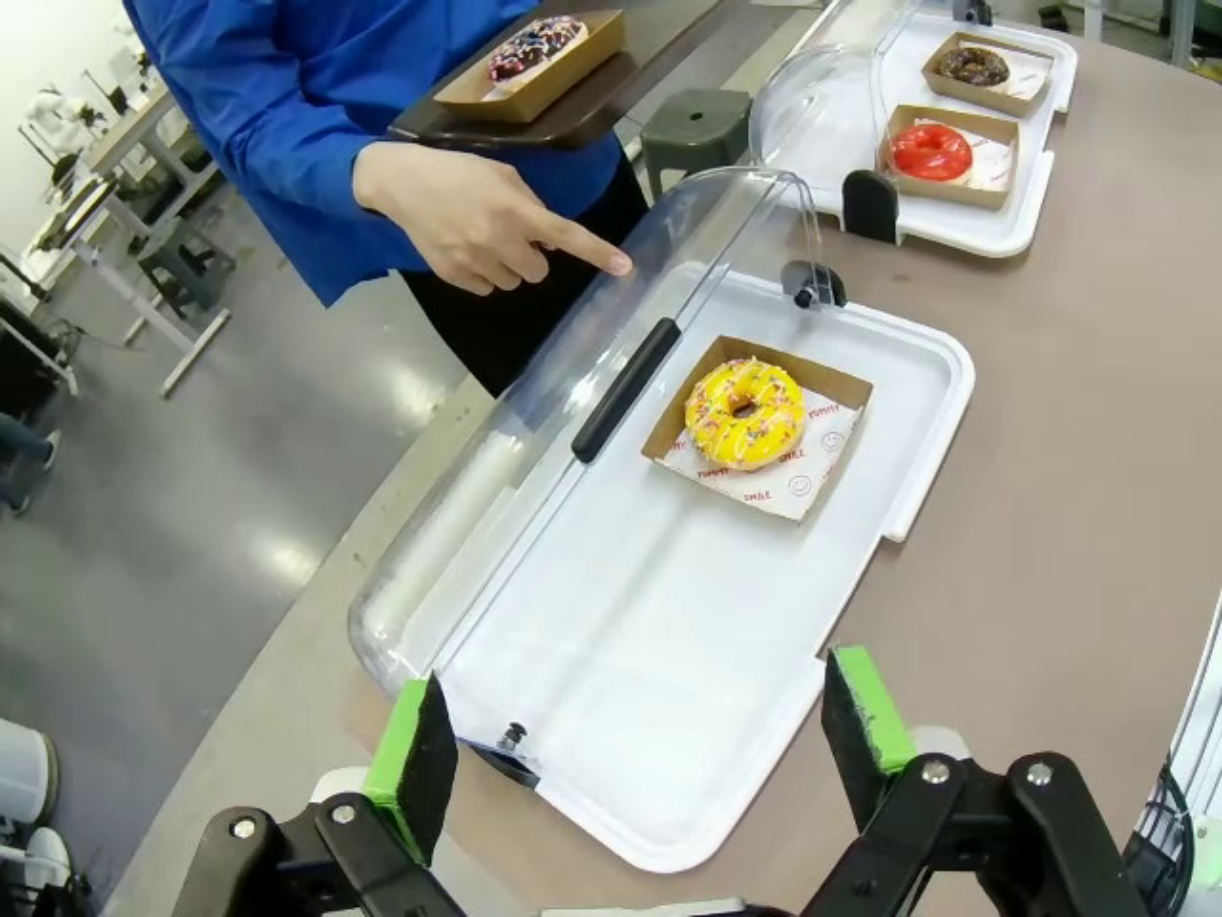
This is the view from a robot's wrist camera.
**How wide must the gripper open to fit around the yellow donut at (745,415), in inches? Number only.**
3.5

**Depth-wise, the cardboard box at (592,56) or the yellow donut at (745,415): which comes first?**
cardboard box

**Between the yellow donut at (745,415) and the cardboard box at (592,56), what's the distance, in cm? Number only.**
31.0

